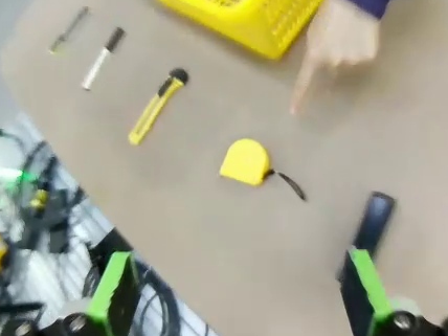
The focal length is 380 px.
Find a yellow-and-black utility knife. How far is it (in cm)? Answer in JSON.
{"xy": [177, 79], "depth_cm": 60.2}
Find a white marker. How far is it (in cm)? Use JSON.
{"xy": [110, 47], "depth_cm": 69.3}
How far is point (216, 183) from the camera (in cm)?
53.9
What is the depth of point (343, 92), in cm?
50.4
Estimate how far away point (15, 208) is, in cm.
84.0
